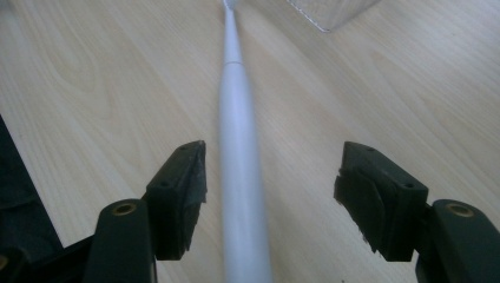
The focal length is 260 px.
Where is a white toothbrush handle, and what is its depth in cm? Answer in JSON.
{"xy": [247, 261], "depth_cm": 13.9}
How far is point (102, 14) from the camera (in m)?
0.223
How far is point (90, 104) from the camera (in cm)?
19.1
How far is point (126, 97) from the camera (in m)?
0.193
